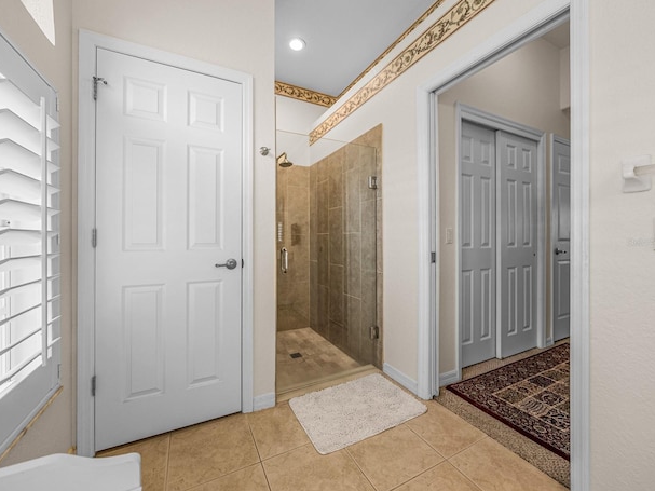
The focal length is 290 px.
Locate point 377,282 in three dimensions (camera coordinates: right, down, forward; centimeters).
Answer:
(41, 30, 242)

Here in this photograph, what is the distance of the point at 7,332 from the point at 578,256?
207 cm

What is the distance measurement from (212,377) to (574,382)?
1.77m

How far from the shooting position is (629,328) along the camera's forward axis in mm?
1070

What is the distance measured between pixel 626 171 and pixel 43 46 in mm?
2216

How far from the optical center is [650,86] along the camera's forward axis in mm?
1000

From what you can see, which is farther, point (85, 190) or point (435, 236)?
point (435, 236)

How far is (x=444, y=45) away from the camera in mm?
1802

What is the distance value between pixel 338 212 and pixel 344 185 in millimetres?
244

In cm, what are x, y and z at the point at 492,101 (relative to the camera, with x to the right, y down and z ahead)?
(135, -118, 238)

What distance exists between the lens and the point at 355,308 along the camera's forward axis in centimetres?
256

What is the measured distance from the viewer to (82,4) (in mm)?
1388

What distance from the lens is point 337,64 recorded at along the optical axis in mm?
2824

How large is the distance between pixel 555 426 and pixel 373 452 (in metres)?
1.08

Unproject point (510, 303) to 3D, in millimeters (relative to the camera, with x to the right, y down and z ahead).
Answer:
(1636, 517, 2621)

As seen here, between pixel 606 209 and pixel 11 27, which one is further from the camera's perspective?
pixel 606 209

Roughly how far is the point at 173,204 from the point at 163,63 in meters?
0.76

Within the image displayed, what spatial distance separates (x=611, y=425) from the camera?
112cm

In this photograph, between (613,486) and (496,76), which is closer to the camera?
(613,486)

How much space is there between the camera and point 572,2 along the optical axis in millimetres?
1184

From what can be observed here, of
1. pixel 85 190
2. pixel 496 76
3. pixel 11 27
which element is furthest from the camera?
pixel 496 76

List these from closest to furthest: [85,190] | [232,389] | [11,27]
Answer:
[11,27] < [85,190] < [232,389]

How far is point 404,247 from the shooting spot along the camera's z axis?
213 centimetres
